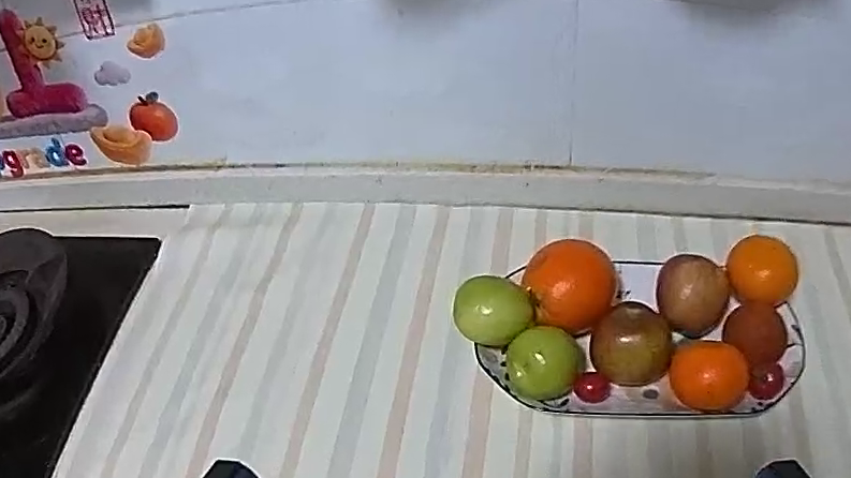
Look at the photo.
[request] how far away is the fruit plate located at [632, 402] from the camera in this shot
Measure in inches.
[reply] approximately 19.2 inches
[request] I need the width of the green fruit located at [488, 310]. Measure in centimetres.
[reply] approximately 5.9 centimetres
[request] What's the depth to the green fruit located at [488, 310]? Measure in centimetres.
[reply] approximately 47.7 centimetres
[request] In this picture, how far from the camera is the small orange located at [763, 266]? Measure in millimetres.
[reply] approximately 497 millimetres
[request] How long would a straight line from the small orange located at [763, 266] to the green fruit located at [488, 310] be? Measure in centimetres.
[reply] approximately 22.2 centimetres
